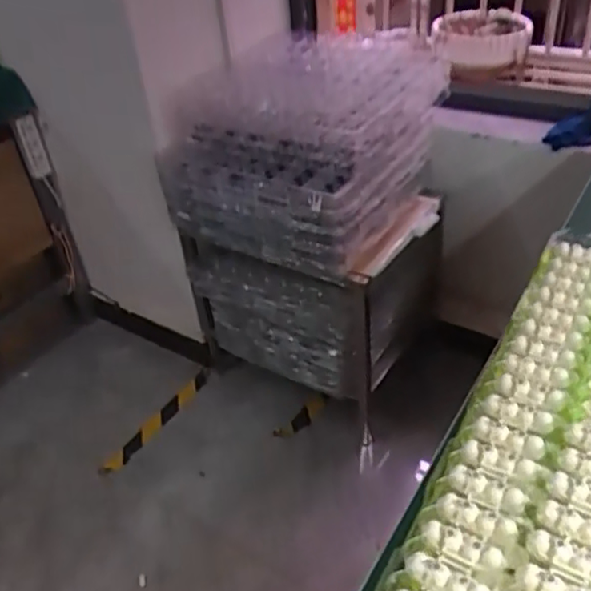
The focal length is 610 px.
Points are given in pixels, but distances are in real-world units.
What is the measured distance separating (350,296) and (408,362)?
0.31 meters

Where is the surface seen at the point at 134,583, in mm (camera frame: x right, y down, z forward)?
(-356, 635, 1355)

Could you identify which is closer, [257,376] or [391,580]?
[391,580]

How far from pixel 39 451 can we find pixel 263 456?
56.8 cm

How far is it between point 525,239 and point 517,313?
848 mm

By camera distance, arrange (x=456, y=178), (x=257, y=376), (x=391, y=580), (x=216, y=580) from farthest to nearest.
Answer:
(x=257, y=376) → (x=456, y=178) → (x=216, y=580) → (x=391, y=580)

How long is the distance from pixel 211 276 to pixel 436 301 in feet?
1.90

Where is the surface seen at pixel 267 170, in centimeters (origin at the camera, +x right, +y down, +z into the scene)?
(-6.0, -26.6, 130.4)

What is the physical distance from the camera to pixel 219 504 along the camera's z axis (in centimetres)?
149.9

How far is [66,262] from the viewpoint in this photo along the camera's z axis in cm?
182.8

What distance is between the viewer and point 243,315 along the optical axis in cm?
147.1

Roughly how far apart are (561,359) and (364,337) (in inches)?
27.88

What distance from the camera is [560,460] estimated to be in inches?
21.15

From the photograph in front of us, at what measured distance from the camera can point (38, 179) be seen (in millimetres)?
1639

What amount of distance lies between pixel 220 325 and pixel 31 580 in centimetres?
71.3

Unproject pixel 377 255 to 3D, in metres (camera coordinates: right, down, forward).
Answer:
(0.175, -0.086, 1.307)

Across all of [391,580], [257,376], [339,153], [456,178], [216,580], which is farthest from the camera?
[257,376]

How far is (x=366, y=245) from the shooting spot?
130.1cm

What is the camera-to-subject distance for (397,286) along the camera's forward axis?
1.53 meters

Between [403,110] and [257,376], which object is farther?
[257,376]

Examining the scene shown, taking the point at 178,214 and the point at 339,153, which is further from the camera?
the point at 178,214

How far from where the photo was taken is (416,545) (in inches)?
18.90

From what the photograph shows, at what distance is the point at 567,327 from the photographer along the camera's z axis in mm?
668
